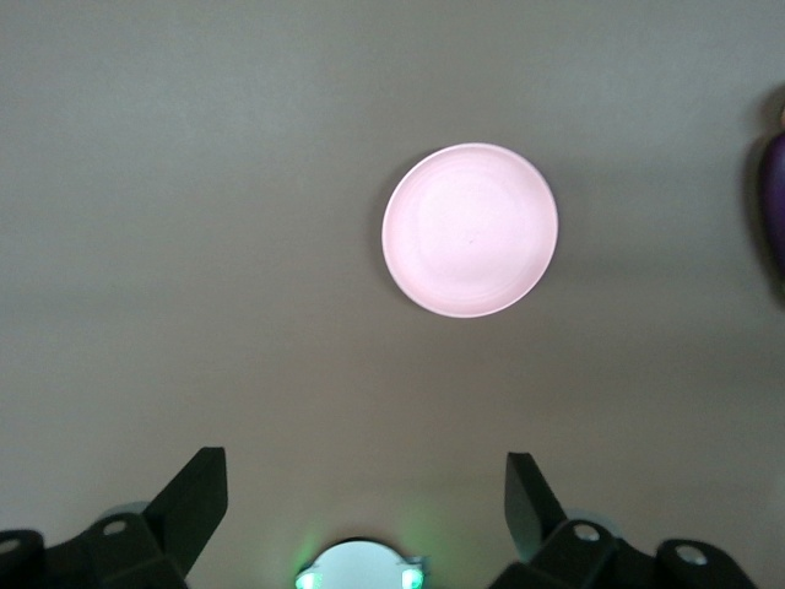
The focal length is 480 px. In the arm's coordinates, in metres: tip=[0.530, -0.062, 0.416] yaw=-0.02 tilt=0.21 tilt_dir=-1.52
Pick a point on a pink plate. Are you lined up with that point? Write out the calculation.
Pink plate: pixel (470, 231)
Spot straight below the gripper: (382, 249)
Offset right in the picture ≈ 0.104 m
Offset up in the picture ≈ 0.021 m
Picture right, in the arm's axes = (cos(yaw), sin(yaw)) = (cos(-0.02), sin(-0.02)) = (1.000, -0.020)
Picture up, in the arm's axes = (-sin(yaw), cos(yaw)) = (0.020, 1.000)
Move = offset right · picture right + offset up · picture up = 0.104 · (1.000, -0.020) + 0.021 · (0.020, 1.000) = (0.104, 0.019) m
Goal = tip + move = (0.530, -0.062) + (0.104, 0.019) = (0.634, -0.043) m
Distance to move = √(0.104² + 0.019²) = 0.106 m
Lined up (within 0.02 m)? 0.106 ≥ 0.02, so no
